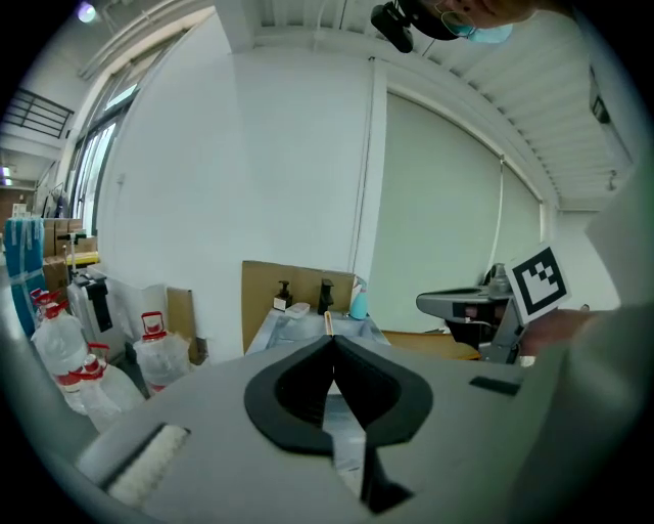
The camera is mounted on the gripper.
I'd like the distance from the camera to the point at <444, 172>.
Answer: 102.7 cm
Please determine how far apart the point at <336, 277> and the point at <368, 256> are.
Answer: 20.9 cm
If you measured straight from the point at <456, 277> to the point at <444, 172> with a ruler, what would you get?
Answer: 94.6 cm
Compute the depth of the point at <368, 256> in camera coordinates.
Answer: 82.5 cm
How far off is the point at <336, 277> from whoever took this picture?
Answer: 80.7 cm
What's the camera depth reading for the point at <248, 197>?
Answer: 72.8 cm
